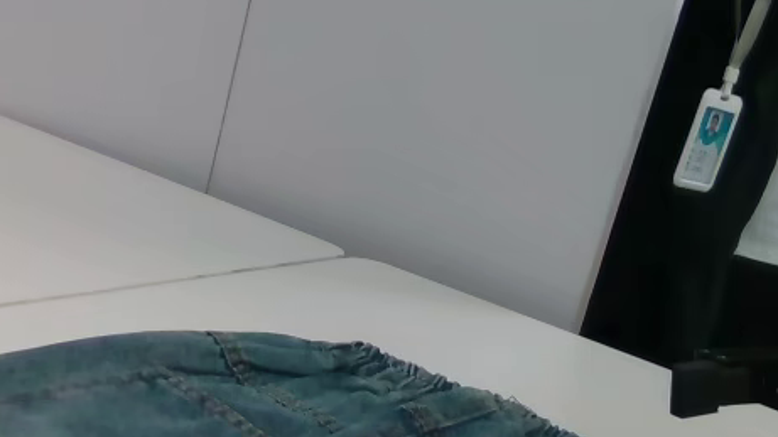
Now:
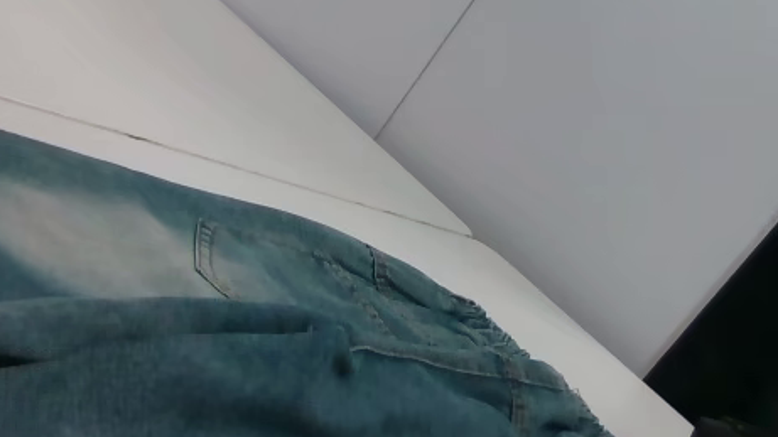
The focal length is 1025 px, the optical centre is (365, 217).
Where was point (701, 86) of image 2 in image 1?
[513, 4]
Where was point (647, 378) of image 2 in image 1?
[584, 329]
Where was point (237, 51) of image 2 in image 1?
[12, 158]
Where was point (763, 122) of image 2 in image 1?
[591, 15]
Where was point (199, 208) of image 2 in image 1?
out of view
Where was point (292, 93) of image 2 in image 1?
[91, 179]
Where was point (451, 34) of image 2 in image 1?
[239, 50]
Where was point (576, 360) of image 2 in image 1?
[502, 347]
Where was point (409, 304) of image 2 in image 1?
[282, 382]
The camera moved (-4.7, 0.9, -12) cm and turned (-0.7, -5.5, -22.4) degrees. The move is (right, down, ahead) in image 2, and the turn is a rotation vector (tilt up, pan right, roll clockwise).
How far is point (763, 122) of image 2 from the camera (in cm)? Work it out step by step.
In image 1: (591, 15)
Lens distortion: small
Without the rotation = (591, 15) rotated by (0.7, 5.5, 22.4) degrees = (760, 120)
Parallax in x = 760 - 763 = -3 px, too small to triangulate
Depth ≈ 91.7 cm
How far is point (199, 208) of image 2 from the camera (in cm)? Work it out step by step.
In image 1: out of view, so can't triangulate
Depth ≈ 55.8 cm
